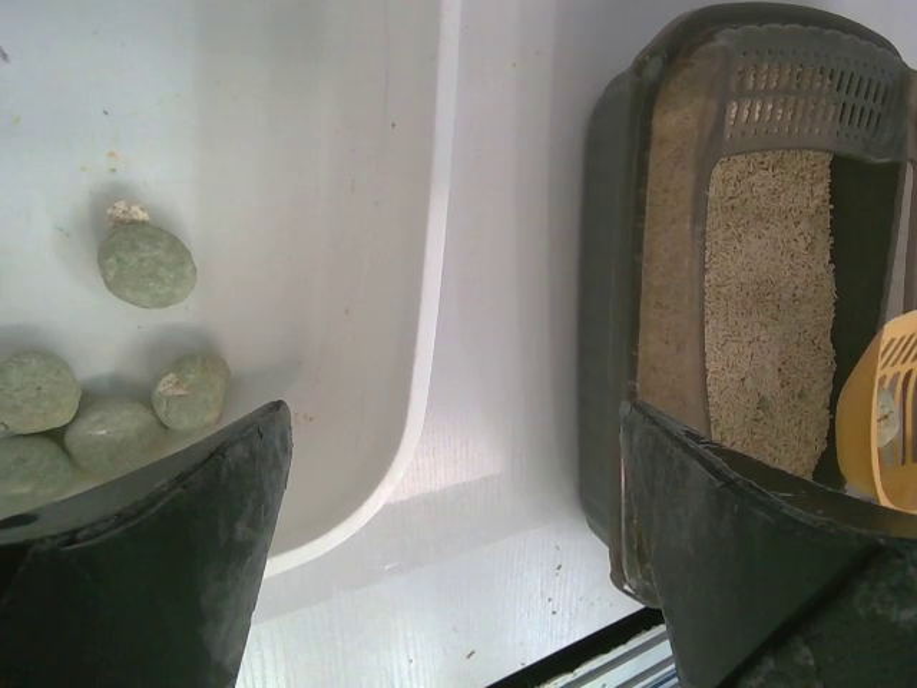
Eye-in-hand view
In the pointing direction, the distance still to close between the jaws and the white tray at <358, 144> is 15.5 centimetres.
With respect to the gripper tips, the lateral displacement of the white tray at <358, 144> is 4.5 centimetres left.
